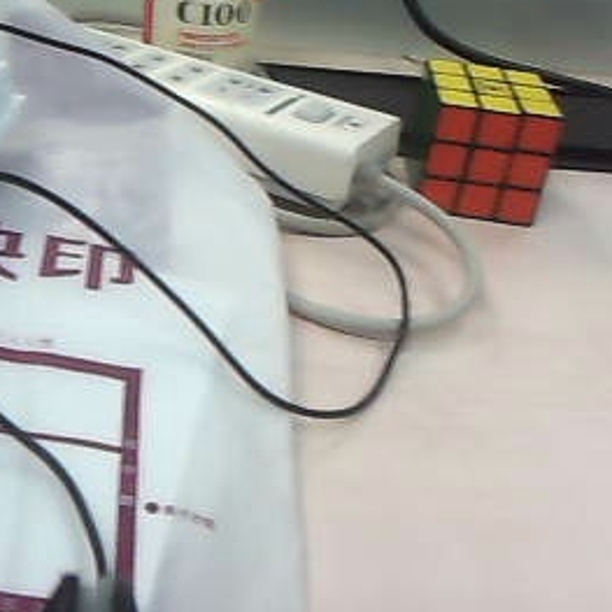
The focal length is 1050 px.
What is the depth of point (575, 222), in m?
0.512
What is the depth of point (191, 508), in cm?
28.8
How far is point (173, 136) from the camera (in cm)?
43.7
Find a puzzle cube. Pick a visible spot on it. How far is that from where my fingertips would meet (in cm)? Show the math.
Where the fingertips would meet: pixel (93, 596), depth ≈ 9.5 cm
Puzzle cube: pixel (489, 122), depth ≈ 47.9 cm
Ahead = object depth - fingertip depth = 47.9 - 9.5 = 38.4 cm
Right of the fingertips ≈ 14.2 cm
Down from the fingertips ≈ -6.1 cm
Straight-line distance = sqrt(ahead^2 + right^2 + down^2) = sqrt(38.4^2 + 14.2^2 + (-6.1)^2) = 41.4 cm
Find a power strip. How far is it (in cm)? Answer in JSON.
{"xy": [308, 136], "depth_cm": 46.1}
